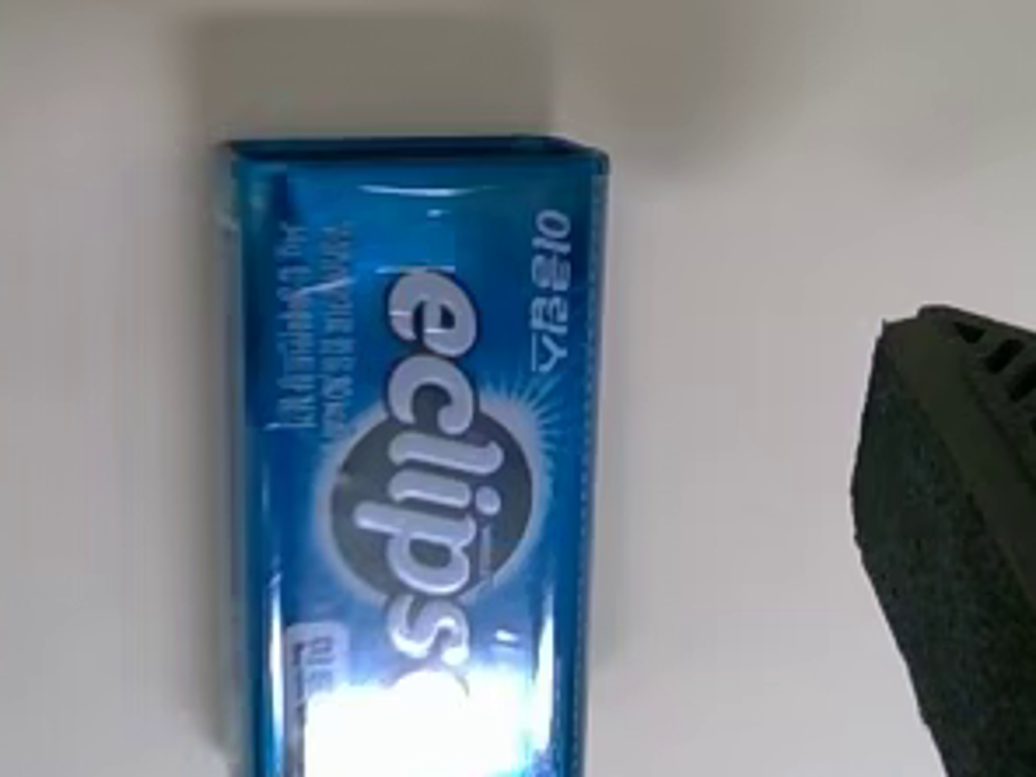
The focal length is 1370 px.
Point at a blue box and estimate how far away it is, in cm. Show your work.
Location: (411, 278)
Edges: (237, 506), (590, 500)
Size in the image = sqrt((590 - 237)^2 + (506 - 500)^2) = 353 px
Actual size: about 3.5 cm
Depth = focal length * actual size / size in the image = 1370 * 3.5 / 353 = 13.6 cm
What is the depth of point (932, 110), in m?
0.160
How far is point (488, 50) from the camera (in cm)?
14.5
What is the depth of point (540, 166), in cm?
13.0
